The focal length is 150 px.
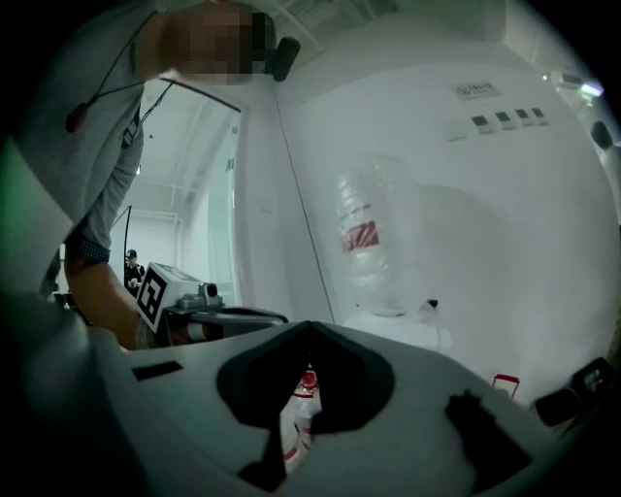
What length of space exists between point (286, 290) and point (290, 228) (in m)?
0.37

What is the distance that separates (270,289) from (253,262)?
0.566 feet

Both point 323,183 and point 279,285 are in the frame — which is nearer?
point 323,183

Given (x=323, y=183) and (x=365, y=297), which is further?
(x=323, y=183)

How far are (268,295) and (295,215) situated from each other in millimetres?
468

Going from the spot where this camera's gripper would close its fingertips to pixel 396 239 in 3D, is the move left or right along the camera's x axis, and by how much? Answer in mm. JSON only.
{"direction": "right", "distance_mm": 193}

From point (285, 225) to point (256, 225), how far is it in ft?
0.56

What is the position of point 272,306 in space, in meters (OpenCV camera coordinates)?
(-0.213, 0.317, 0.747)

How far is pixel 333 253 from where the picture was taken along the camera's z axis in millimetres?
648

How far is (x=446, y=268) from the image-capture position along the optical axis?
387 mm

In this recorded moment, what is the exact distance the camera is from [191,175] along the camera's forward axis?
7.897 ft

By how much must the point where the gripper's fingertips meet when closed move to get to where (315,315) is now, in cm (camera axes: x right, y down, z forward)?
(2.9, 29.4, 59.6)

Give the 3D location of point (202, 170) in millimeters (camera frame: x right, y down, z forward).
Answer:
(-2273, -1611, 2420)

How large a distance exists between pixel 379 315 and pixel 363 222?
0.25m

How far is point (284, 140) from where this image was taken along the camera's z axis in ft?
2.96

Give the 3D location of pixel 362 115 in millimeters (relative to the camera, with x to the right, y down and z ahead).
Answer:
(263, -688, 581)

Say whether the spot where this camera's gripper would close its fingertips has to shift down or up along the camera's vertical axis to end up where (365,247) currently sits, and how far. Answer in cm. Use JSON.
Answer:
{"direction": "up", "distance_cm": 5.5}

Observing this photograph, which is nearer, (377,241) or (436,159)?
(377,241)

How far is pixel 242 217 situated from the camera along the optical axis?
0.73m

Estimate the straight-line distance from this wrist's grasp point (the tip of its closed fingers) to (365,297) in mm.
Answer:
303

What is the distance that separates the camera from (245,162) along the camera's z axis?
0.80 m

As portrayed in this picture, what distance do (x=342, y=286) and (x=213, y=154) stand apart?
3208 millimetres

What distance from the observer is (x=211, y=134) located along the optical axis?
71.68 inches

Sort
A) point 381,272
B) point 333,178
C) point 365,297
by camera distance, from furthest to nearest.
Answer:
point 333,178 → point 365,297 → point 381,272

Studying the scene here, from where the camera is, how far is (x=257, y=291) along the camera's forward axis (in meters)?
0.71

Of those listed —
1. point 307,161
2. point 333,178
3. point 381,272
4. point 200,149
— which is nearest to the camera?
point 381,272

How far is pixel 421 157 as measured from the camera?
1.441ft
